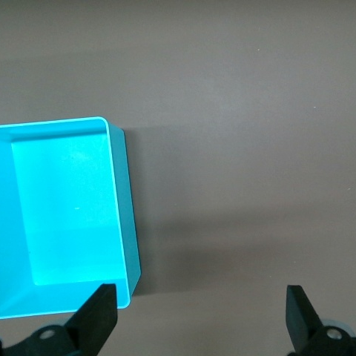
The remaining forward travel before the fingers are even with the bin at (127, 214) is 24.6 centimeters.
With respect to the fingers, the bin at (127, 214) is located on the left.
